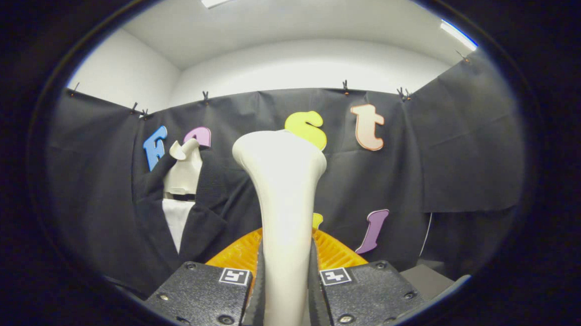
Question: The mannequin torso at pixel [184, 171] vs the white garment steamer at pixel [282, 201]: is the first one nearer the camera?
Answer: no

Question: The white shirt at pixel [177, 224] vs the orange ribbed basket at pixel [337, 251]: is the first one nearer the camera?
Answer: no

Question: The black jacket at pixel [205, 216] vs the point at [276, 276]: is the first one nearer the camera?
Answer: no

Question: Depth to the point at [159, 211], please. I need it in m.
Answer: about 0.249m

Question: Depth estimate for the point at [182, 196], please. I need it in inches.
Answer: about 10.9in

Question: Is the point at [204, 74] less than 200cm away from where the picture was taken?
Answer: yes

